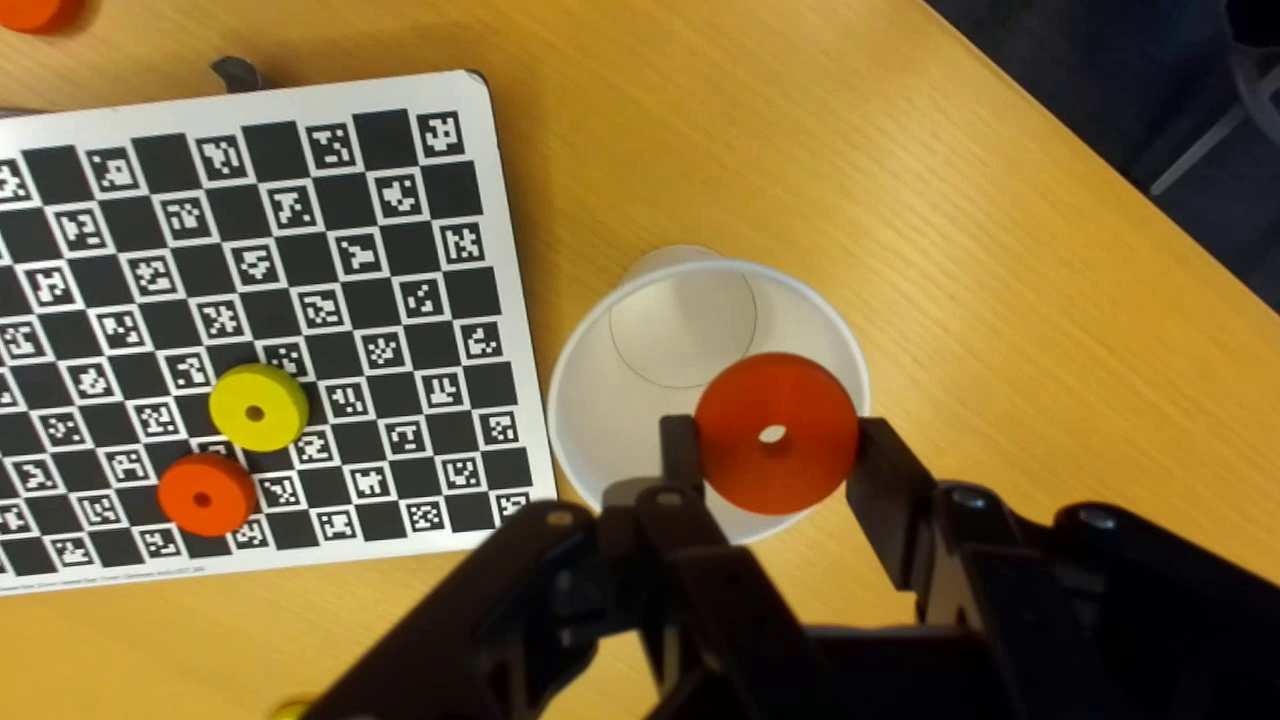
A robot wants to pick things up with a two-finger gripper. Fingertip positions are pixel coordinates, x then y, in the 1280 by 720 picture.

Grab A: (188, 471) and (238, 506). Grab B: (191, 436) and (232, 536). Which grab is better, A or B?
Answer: B

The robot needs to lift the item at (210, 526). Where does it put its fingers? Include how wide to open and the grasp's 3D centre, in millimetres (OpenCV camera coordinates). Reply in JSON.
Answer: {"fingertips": [[152, 446], [271, 530]], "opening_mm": 59, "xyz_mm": [-185, 54, 315]}

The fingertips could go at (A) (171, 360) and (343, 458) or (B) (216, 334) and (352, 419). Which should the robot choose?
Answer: A

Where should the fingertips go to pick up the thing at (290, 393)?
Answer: [[203, 353], [321, 450]]

